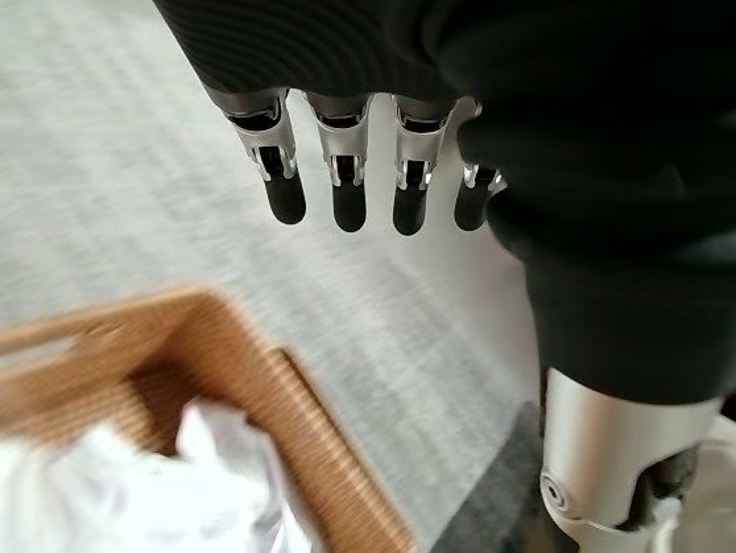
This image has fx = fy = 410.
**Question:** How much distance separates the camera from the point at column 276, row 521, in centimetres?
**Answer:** That's 27 centimetres.

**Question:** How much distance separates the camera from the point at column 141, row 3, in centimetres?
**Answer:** That's 92 centimetres.

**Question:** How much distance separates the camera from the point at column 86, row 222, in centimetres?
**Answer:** That's 53 centimetres.

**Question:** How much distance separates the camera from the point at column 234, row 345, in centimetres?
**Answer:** That's 31 centimetres.

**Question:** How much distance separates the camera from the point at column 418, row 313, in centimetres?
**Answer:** That's 90 centimetres.

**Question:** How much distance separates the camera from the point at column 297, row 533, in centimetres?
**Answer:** That's 28 centimetres.

